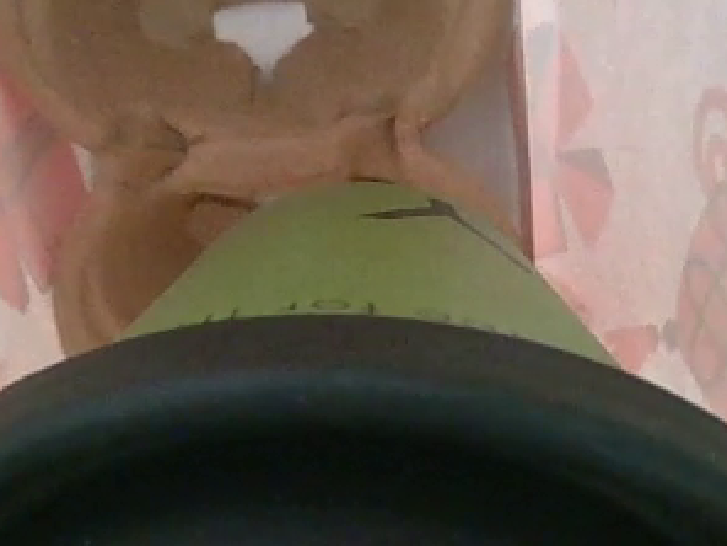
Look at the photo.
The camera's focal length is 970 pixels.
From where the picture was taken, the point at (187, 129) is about twenty-two centimetres away.
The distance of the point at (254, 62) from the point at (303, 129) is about two centimetres.
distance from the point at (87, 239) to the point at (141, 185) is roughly two centimetres
